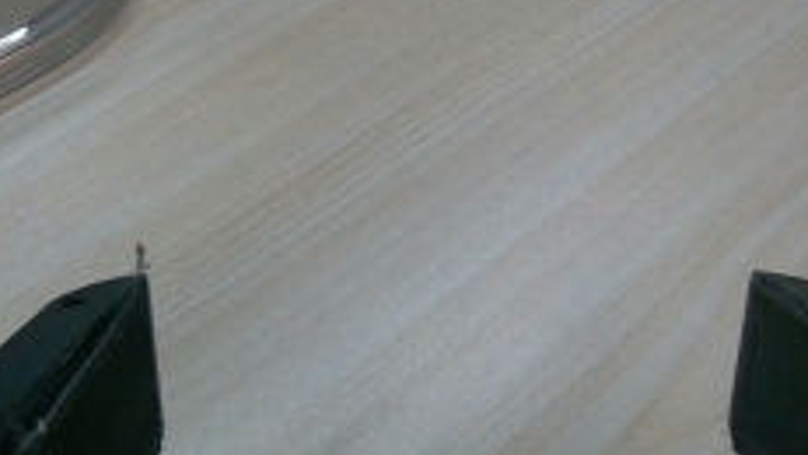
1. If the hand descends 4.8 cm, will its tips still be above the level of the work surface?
No
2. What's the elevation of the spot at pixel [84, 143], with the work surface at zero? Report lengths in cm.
Around 0.0 cm
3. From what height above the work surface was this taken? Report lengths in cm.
Around 13.2 cm
